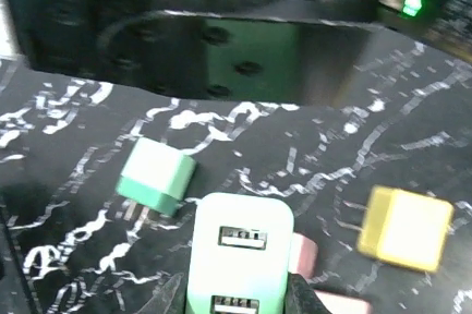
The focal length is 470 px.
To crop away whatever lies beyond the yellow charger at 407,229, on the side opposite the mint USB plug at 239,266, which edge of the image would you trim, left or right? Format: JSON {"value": "right"}
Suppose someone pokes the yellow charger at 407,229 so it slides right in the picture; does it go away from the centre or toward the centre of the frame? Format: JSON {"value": "away from the centre"}
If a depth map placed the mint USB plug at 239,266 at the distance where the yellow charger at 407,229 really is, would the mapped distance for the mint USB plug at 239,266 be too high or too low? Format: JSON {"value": "too high"}
